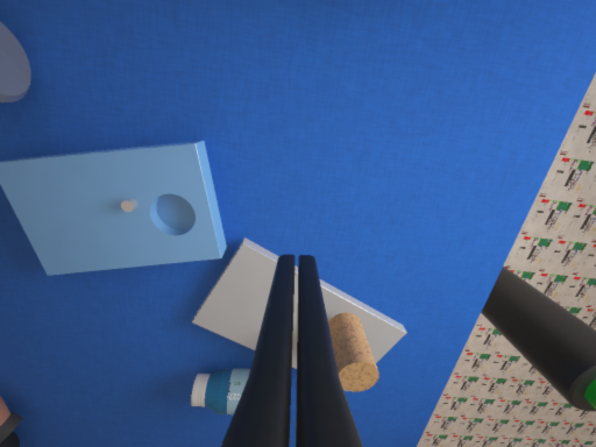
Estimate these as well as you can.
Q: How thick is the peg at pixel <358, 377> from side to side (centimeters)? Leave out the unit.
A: 3
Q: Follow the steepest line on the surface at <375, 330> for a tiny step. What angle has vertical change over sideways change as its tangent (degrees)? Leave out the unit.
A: 0
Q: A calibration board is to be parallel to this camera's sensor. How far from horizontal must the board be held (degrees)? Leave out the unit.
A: 22
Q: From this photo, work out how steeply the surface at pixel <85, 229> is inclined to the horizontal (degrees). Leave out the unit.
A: 0
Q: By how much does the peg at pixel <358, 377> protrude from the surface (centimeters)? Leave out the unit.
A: 6
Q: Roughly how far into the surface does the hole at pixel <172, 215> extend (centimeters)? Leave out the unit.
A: 1
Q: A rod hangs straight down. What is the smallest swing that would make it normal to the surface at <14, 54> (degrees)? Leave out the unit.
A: 90
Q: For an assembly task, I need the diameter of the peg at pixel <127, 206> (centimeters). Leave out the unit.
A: 1
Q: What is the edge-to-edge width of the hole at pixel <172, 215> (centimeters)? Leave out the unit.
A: 4
